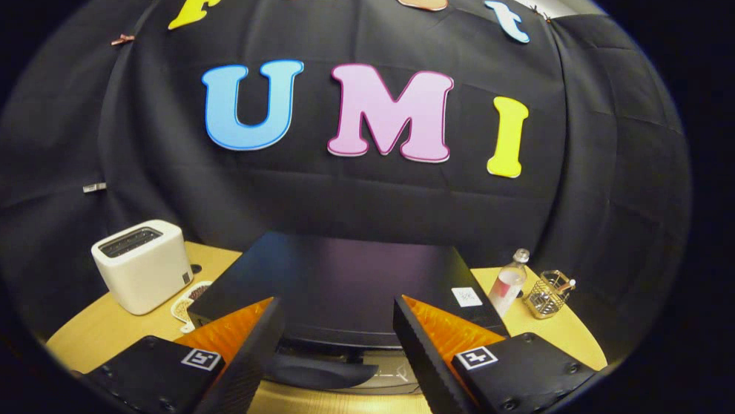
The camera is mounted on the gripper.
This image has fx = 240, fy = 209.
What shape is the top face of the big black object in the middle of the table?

It is roughly a flat rectangle.

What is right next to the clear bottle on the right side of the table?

A small metal wire basket is next to the bottle.

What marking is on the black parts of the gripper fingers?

Black-and-white square tags

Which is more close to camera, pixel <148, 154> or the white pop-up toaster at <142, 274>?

It looks like the white pop-up toaster at <142, 274> is nearer.

